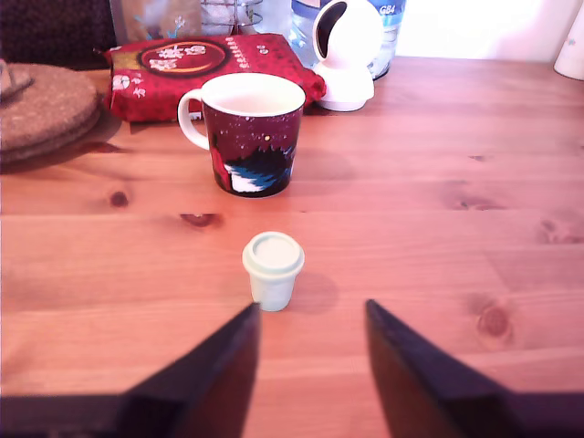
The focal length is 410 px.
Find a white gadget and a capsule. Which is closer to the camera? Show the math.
White gadget: at (348, 50), depth ≈ 46.3 cm
Capsule: at (273, 268), depth ≈ 23.4 cm
Comparison: 23.4 < 46.3
Closer: capsule
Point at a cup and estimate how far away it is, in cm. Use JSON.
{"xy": [253, 134], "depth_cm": 31.0}
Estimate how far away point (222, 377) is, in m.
0.09
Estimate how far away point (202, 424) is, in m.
0.08
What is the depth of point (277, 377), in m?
0.23
